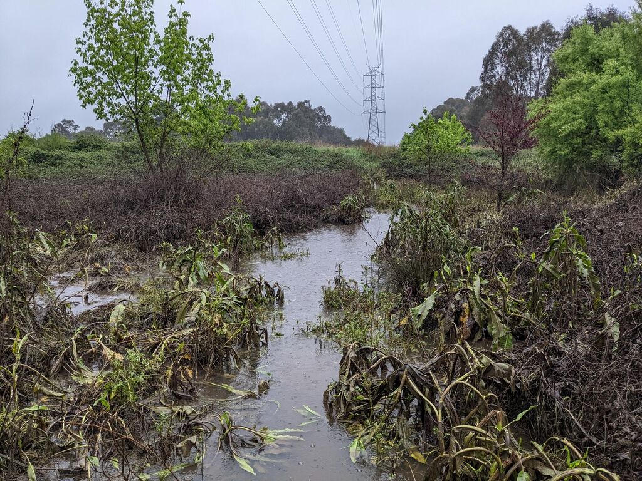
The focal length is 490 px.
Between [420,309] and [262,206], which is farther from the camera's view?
[262,206]

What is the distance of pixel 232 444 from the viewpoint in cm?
331

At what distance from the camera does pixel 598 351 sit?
3354 mm

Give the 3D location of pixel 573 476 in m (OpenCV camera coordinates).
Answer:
(1.30, 1.21, 2.51)

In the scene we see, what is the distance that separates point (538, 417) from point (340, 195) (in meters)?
12.1

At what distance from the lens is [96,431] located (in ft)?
11.0

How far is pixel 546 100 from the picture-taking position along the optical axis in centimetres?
1488

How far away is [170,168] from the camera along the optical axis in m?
12.6

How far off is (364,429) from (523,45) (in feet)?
178

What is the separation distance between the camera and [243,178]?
1584 centimetres

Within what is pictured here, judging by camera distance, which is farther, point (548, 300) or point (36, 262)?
point (36, 262)

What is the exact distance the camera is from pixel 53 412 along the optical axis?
3.51 m

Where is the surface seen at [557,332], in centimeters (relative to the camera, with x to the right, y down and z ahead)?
(182, 71, 379)

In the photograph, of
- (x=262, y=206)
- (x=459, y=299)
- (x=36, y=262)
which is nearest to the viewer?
(x=459, y=299)

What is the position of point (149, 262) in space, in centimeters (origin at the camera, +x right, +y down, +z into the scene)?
(-289, 38, 826)

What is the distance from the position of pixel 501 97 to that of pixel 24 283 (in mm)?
9610

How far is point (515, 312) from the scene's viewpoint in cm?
442

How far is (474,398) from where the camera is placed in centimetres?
333

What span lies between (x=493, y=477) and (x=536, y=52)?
56.2 m

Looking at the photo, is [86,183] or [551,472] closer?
[551,472]

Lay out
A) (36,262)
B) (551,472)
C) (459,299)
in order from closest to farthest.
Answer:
(551,472), (459,299), (36,262)

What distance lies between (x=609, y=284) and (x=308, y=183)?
11403 mm

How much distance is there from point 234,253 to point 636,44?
39.2 feet
